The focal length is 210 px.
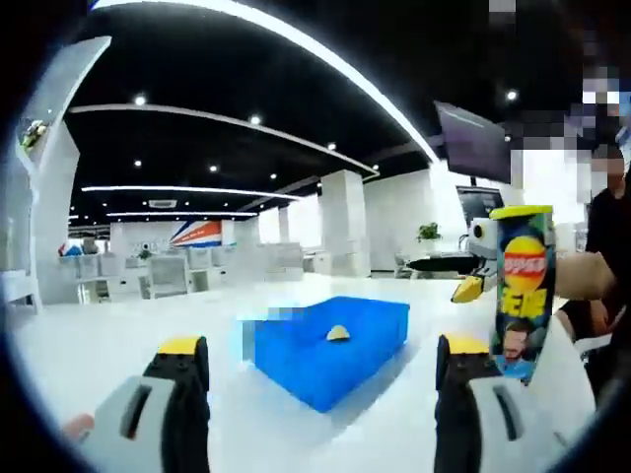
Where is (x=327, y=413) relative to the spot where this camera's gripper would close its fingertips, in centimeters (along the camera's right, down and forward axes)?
(0.7, 13.7, 4.4)

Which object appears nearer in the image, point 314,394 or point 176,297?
point 314,394

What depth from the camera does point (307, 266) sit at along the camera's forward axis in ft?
10.320

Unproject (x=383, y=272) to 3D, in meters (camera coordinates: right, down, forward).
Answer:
(1.495, 0.796, 5.020)

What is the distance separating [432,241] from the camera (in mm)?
2657

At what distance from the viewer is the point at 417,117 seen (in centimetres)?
274.2

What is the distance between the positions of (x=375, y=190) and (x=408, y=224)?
130.8cm

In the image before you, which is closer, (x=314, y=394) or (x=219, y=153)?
(x=314, y=394)

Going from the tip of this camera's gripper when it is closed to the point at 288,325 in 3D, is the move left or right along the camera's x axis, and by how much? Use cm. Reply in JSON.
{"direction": "left", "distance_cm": 5.5}

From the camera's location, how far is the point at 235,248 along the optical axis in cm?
235.7

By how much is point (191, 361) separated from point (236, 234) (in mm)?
7668

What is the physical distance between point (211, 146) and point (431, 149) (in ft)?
14.048

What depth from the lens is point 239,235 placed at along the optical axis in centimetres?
701.8

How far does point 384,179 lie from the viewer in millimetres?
5191

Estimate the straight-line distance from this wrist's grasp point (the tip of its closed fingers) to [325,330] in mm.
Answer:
287

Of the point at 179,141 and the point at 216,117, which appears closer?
the point at 216,117

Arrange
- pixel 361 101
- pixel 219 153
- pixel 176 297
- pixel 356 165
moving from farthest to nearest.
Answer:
pixel 356 165
pixel 219 153
pixel 361 101
pixel 176 297

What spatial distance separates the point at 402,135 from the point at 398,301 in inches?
152.11

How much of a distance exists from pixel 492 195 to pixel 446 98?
8.068 feet

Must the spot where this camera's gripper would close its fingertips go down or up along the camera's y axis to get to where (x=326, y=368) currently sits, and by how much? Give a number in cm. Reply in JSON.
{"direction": "down", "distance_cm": 6.7}

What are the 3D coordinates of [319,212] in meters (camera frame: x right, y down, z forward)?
(-0.090, -0.764, 5.584)

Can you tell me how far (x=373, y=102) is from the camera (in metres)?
2.530

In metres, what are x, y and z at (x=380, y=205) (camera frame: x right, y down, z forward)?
(1.484, -0.920, 5.248)

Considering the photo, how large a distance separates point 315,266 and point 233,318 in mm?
2641

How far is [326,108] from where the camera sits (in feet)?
8.687

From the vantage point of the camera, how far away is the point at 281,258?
2.796 metres

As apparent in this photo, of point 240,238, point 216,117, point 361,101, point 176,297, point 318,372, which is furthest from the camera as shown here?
point 240,238
